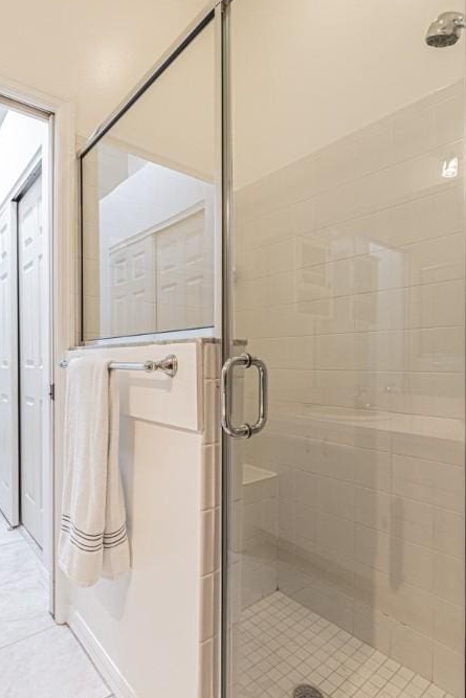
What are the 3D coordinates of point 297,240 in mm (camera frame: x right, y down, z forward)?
(214, -357, 1393)

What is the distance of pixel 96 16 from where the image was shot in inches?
70.8

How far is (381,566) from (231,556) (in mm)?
533

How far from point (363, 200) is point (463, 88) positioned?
63 cm

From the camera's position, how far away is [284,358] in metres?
1.23

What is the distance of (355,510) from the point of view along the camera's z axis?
1.31 meters

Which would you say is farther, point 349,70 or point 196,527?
point 349,70

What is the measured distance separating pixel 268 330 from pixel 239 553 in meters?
0.58

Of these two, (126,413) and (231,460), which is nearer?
(231,460)

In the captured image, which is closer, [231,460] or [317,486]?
[231,460]

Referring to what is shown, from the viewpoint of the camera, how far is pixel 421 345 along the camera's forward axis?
43.6 inches

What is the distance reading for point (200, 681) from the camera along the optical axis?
97 cm

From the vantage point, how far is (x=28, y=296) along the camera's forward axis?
2.57 m

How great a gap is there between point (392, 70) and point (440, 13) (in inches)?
15.5

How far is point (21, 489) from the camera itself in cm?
270

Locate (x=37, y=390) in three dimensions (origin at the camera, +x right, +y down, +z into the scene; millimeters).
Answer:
(-1130, 242, 2451)

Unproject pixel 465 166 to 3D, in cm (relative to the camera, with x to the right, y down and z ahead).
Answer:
(39, -31, 71)

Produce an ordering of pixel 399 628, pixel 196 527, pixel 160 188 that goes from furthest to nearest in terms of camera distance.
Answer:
pixel 160 188, pixel 399 628, pixel 196 527

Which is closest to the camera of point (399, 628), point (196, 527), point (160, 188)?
point (196, 527)

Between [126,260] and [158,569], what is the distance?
1.07 metres

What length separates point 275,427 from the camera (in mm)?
1251

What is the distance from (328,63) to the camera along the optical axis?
4.61ft

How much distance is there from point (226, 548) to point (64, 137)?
1.68 meters
